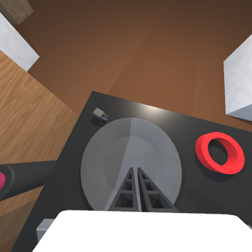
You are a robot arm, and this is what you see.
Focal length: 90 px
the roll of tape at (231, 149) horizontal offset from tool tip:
28.0 centimeters to the right
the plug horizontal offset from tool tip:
9.6 centimeters to the left
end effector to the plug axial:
15.5 centimeters
